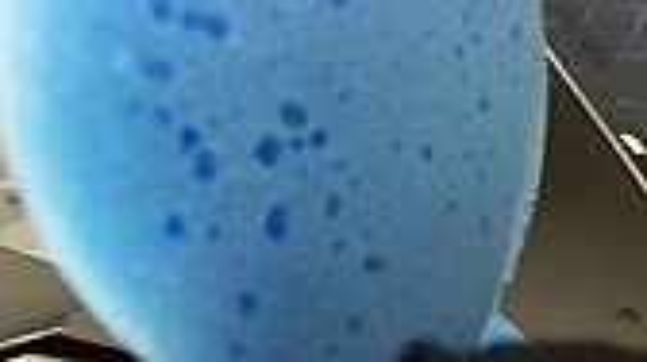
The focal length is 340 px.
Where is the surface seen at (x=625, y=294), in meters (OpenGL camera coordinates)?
(0.204, -0.072, -0.218)

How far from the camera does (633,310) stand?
21.9 cm

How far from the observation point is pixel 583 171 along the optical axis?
8.10 inches

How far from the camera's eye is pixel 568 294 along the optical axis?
0.233m

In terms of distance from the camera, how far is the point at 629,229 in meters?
0.206

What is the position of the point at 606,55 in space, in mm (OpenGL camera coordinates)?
(355, 156, -404)

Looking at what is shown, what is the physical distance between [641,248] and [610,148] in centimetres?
6.7

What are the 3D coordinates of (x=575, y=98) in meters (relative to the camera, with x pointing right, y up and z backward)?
(0.154, 0.051, -0.197)

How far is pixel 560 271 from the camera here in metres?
0.230

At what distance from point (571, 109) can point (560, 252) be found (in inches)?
3.74

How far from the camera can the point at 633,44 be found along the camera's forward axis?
1.283 ft

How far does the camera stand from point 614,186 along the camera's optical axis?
20.3 centimetres

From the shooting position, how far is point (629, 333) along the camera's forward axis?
0.736ft

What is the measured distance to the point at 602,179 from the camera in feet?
0.669
